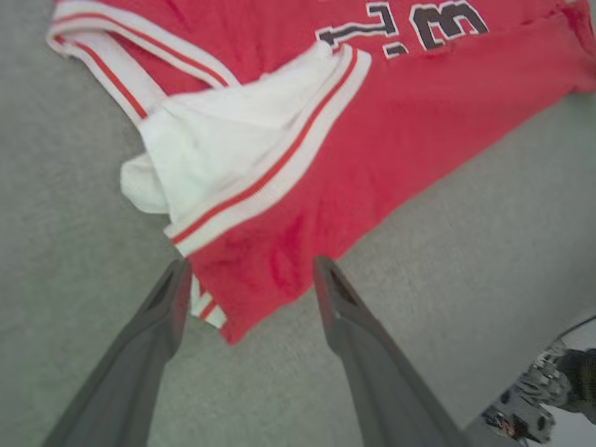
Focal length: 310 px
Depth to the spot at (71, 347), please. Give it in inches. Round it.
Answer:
About 5 in.
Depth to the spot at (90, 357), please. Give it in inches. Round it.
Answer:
About 5 in.
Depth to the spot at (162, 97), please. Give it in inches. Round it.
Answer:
About 6 in.
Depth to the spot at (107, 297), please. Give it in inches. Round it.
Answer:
About 5 in.
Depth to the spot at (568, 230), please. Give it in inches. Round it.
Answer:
About 11 in.
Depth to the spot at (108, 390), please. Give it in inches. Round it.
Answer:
About 2 in.
